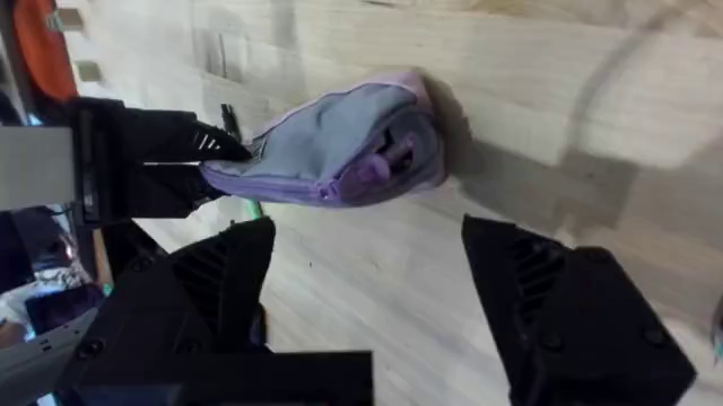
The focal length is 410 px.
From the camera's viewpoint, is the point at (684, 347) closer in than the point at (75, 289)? Yes
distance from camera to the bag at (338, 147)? 24.7 centimetres
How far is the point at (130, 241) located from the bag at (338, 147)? 145.3 centimetres
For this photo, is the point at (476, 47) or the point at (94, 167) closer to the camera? The point at (476, 47)
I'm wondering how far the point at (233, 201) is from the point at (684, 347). 45.9 centimetres
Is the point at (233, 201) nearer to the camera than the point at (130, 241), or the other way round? The point at (233, 201)
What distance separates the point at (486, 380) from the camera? 31.9 centimetres
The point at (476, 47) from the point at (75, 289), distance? 218.0 centimetres
